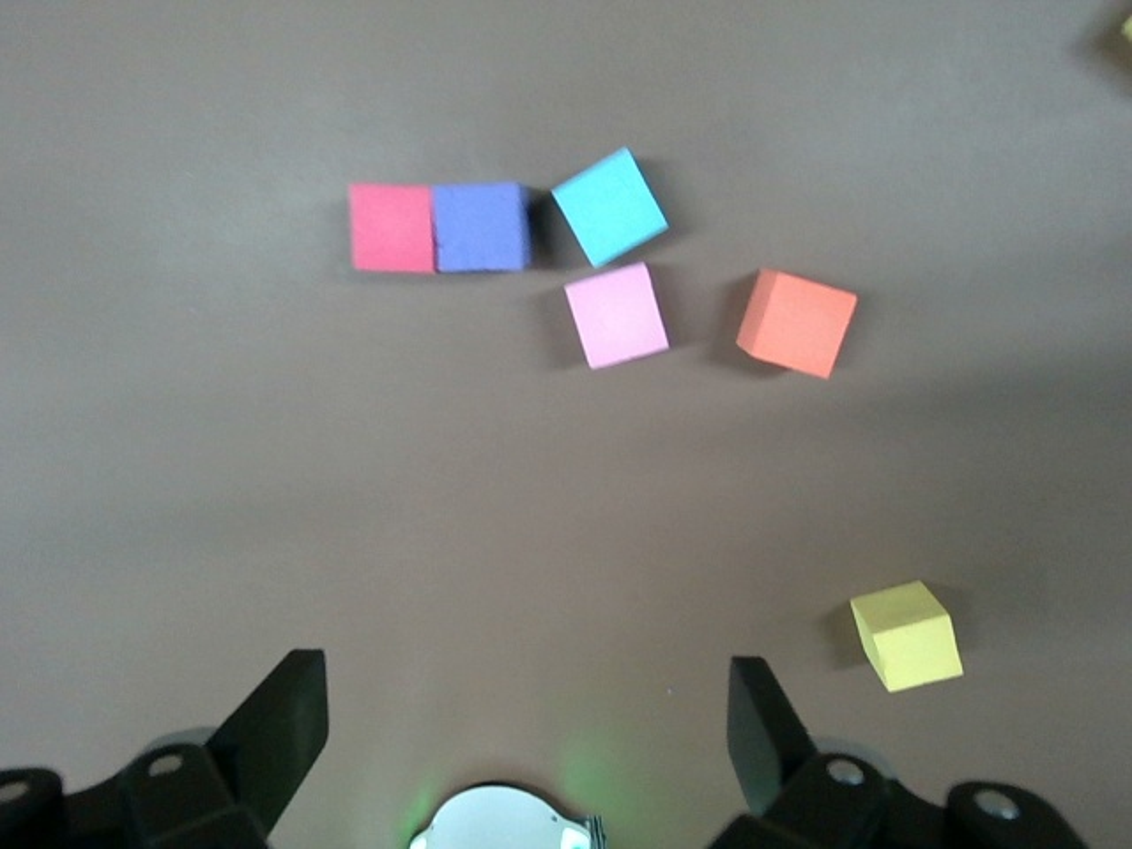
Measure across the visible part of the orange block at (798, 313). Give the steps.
Actual span ≈ 6.2 cm
Opposite edges: (783, 364), (809, 280)
Span in pixels = √((809 - 783)² + (364 - 280)²) = 88 px
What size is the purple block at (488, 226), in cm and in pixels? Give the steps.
Actual span ≈ 6.5 cm
Opposite edges: (436, 229), (527, 225)
Span in pixels = √((527 - 436)² + (229 - 225)²) = 91 px
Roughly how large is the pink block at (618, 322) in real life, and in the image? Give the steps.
Actual span ≈ 6.5 cm
Opposite edges: (604, 273), (629, 359)
Span in pixels = √((629 - 604)² + (359 - 273)²) = 90 px
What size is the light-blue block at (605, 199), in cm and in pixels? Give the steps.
Actual span ≈ 6.1 cm
Opposite edges: (589, 169), (632, 248)
Span in pixels = √((632 - 589)² + (248 - 169)²) = 90 px
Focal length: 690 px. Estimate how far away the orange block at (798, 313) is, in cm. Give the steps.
Depth = focal length · actual span / span in pixels = 690 · 6.2 / 88 = 48.6 cm
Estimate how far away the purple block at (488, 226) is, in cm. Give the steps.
Depth = focal length · actual span / span in pixels = 690 · 6.5 / 91 = 49.3 cm
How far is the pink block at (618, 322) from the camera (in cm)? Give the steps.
Depth = focal length · actual span / span in pixels = 690 · 6.5 / 90 = 49.8 cm
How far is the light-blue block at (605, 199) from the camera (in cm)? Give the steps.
Depth = focal length · actual span / span in pixels = 690 · 6.1 / 90 = 46.8 cm
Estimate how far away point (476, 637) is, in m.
0.64
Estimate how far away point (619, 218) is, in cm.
47.5
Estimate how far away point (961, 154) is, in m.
0.51
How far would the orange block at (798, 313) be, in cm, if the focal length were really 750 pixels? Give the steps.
Depth = focal length · actual span / span in pixels = 750 · 6.2 / 88 = 52.8 cm
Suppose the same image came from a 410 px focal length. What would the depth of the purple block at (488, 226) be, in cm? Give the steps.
Depth = focal length · actual span / span in pixels = 410 · 6.5 / 91 = 29.3 cm
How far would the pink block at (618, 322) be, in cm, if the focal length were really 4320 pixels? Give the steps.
Depth = focal length · actual span / span in pixels = 4320 · 6.5 / 90 = 312.0 cm
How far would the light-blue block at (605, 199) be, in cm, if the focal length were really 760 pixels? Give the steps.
Depth = focal length · actual span / span in pixels = 760 · 6.1 / 90 = 51.5 cm
